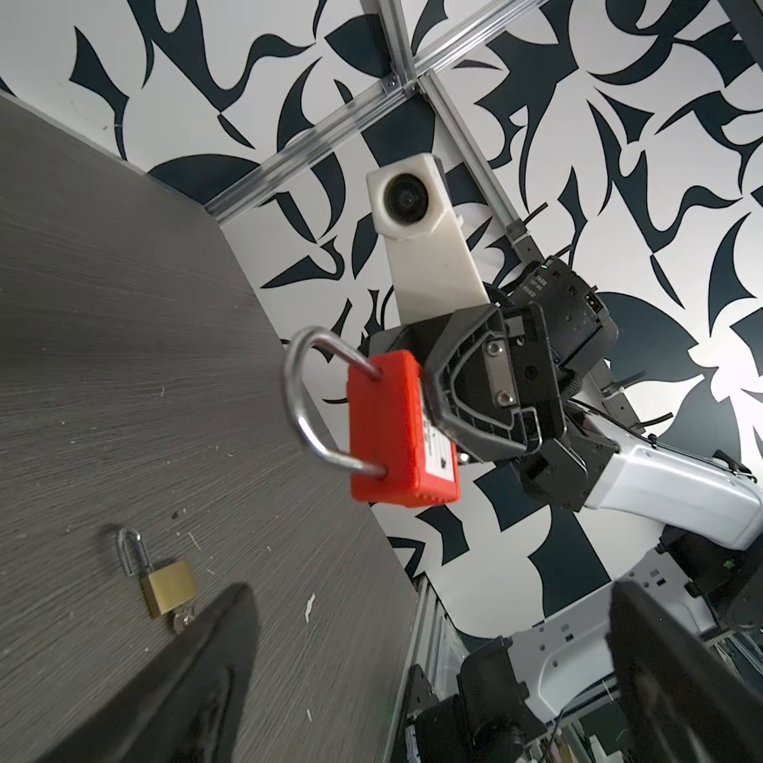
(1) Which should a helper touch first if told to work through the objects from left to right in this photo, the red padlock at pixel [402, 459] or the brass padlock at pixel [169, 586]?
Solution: the brass padlock
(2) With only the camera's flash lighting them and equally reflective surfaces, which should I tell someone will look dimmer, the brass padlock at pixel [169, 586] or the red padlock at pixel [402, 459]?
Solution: the brass padlock
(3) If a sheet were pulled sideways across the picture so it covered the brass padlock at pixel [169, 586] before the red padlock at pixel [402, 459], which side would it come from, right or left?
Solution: left
